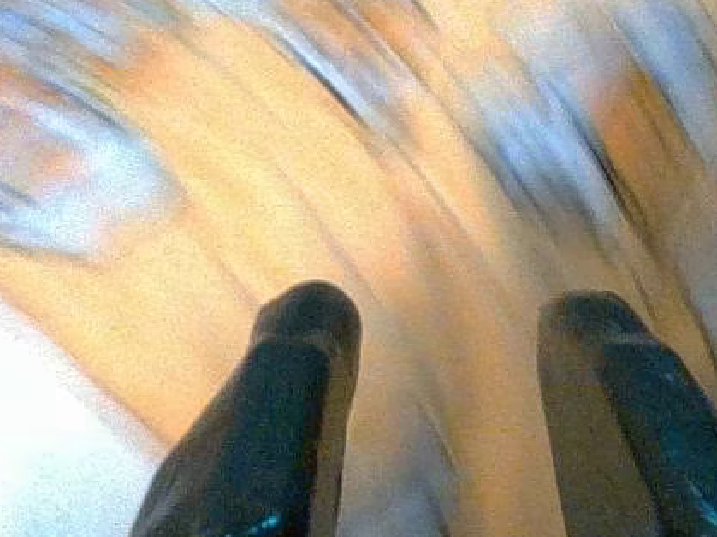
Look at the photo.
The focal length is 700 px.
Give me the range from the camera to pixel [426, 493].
around 40 centimeters
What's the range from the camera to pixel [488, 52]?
around 51 centimeters
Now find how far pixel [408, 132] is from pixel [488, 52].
around 12 centimeters
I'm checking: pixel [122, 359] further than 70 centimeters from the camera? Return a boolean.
false
